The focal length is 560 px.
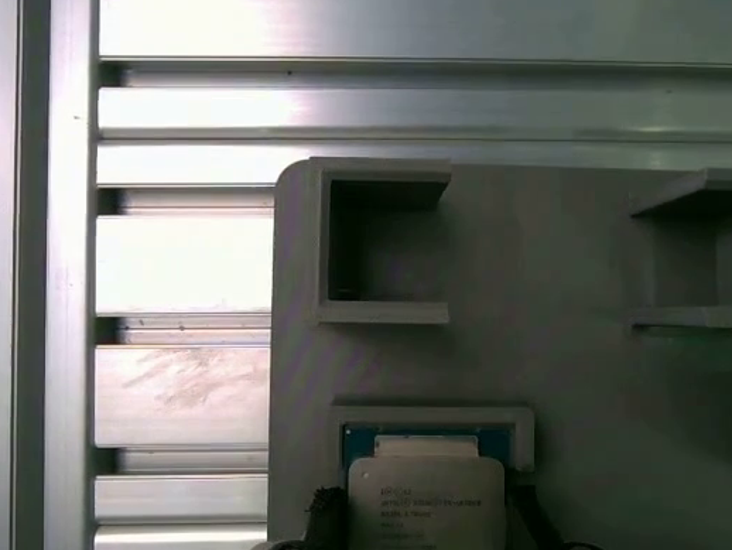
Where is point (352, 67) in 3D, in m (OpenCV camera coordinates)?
(-0.004, -0.066, 0.179)

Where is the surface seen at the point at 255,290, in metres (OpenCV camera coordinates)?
(-0.034, 0.005, 0.174)

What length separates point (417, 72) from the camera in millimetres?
179

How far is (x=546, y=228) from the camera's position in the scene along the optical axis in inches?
6.62

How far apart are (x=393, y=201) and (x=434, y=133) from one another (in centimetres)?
3.7

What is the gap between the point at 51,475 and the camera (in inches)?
6.75

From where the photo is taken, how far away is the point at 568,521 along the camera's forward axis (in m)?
0.163

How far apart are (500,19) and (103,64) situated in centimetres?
12.7

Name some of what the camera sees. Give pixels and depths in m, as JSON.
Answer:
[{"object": "cpu", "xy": [427, 522], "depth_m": 0.146}, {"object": "grey tray", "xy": [575, 310], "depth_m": 0.166}]

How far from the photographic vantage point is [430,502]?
0.146 m

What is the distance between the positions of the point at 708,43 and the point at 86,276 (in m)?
0.211

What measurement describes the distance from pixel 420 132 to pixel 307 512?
120 millimetres

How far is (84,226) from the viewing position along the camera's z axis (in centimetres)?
17.6

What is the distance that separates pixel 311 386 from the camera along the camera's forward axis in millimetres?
166

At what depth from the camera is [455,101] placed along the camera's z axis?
0.177 m
